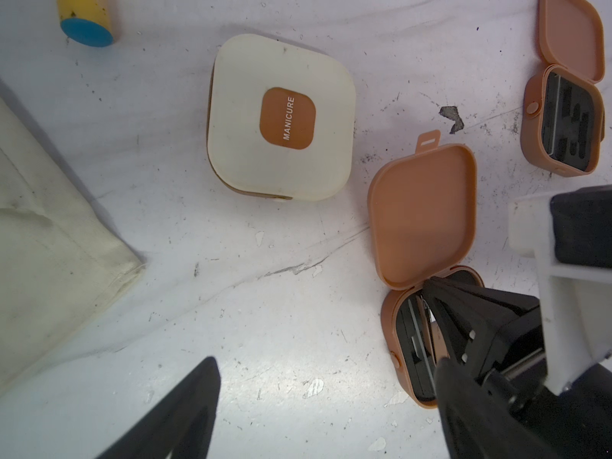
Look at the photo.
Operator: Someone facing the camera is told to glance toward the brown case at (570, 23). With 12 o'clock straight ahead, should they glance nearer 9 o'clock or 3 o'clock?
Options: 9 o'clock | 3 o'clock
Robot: 9 o'clock
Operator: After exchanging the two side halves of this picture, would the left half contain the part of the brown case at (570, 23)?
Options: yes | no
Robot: yes
